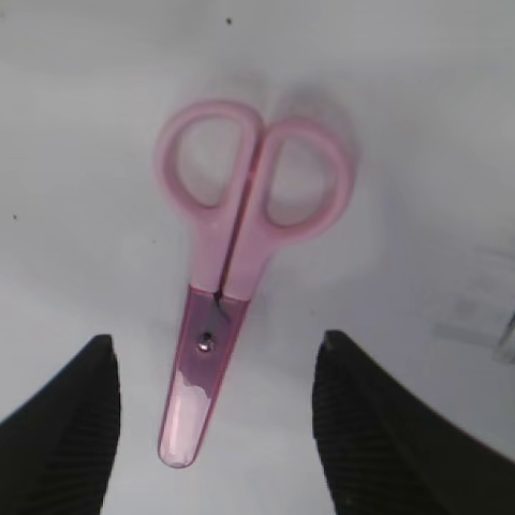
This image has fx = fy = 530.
For the arm to point straight at the pink plastic scissors near (232, 259), its up/down shift in the gripper's own frame is 0.4 cm up.
Along where the gripper points, the separation between its tips and the pink plastic scissors near (232, 259) is 3.8 cm.
The TCP must translate sideways to align with the pink plastic scissors near (232, 259), by 0.6 cm right.
